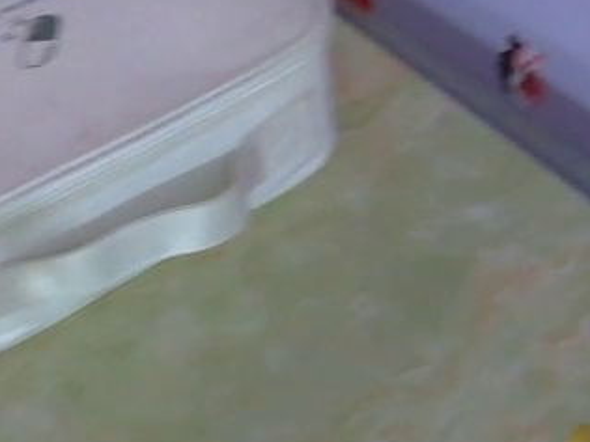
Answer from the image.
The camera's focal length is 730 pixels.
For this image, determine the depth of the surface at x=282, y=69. 32.3 cm
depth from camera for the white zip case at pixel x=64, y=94 32.0 cm
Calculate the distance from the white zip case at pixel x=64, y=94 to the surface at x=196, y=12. 7.7 cm
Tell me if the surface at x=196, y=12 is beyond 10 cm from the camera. Yes
